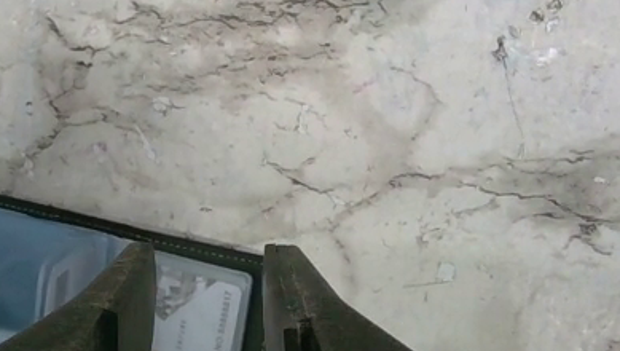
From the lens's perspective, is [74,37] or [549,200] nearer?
[549,200]

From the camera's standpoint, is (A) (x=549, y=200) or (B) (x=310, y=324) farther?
(A) (x=549, y=200)

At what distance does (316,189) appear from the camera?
10.77 inches

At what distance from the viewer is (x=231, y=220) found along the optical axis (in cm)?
28.0

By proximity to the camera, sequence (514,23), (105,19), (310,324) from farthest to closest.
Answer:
(105,19), (514,23), (310,324)

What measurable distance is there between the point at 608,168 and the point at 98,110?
0.199m

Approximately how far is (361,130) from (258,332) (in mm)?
89

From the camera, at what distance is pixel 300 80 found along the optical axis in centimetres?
27.1

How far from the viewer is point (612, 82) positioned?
255 millimetres

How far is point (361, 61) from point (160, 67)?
81mm

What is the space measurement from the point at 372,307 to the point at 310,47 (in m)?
0.104

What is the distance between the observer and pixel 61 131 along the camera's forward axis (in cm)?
28.7

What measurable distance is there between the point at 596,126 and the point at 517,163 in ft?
0.098

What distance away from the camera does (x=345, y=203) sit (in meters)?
0.272

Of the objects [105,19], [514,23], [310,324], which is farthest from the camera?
[105,19]

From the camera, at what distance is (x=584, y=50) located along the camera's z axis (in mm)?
255

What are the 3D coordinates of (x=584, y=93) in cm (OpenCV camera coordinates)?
(9.7, -2.9, 25.6)

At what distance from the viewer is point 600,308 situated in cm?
26.2

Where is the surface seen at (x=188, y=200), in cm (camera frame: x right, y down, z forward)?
(-5.0, 1.0, 28.2)

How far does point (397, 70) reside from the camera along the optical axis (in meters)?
0.265

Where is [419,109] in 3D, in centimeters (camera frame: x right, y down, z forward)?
(4.0, -2.5, 26.5)

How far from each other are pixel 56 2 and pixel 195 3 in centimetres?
6.2
